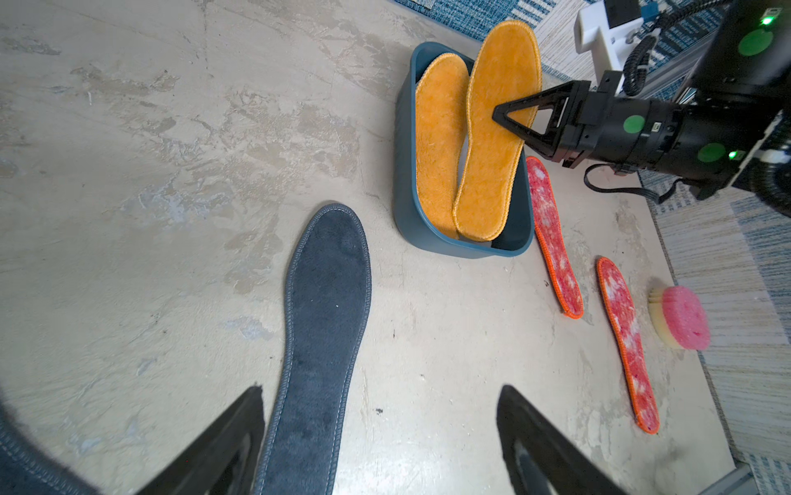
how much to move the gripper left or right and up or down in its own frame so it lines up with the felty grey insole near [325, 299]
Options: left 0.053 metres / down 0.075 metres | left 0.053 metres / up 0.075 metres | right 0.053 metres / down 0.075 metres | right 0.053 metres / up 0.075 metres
left 0.053 metres / down 0.075 metres
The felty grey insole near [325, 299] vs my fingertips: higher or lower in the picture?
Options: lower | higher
higher
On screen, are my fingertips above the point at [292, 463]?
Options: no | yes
yes
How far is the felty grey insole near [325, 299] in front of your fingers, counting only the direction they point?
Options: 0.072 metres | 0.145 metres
0.145 metres
